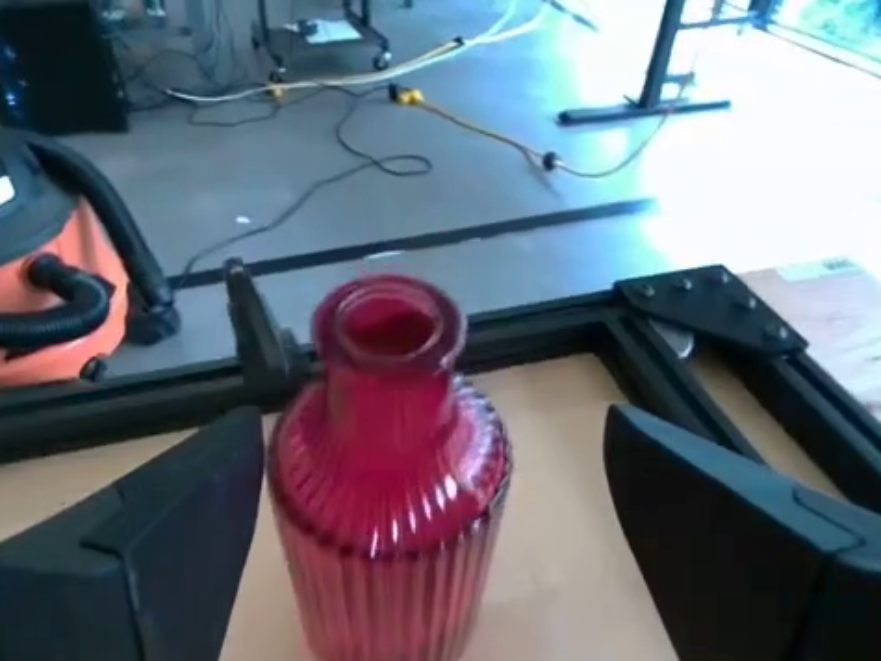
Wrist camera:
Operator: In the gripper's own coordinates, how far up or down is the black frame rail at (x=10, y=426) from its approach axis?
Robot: down: 66 millimeters
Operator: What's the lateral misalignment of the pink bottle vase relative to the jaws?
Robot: left: 11 millimeters
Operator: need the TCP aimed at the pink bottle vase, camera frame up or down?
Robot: down
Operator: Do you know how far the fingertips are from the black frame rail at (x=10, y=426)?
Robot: 213 millimeters
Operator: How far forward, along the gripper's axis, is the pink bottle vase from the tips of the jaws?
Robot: 11 millimeters
